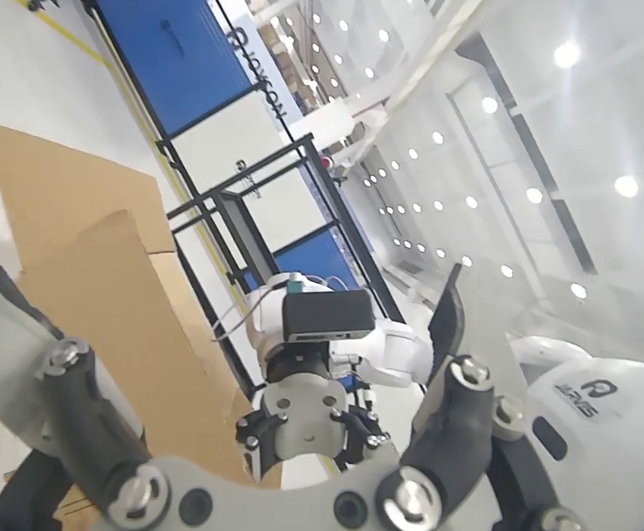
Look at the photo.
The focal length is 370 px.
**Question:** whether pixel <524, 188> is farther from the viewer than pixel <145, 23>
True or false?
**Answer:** true

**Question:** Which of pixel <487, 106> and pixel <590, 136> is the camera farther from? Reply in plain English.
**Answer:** In terms of distance to the camera, between pixel <487, 106> and pixel <590, 136> the larger belongs to pixel <487, 106>.

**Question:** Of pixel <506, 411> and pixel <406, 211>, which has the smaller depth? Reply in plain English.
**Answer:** For pixel <506, 411> versus pixel <406, 211>, closer to the camera is pixel <506, 411>.

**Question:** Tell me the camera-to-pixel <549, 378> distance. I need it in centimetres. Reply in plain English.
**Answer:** In camera coordinates, pixel <549, 378> has a depth of 52 cm.

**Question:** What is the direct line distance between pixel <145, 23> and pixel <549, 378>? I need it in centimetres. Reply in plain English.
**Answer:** The segment joining pixel <145, 23> and pixel <549, 378> has a length of 390 cm.

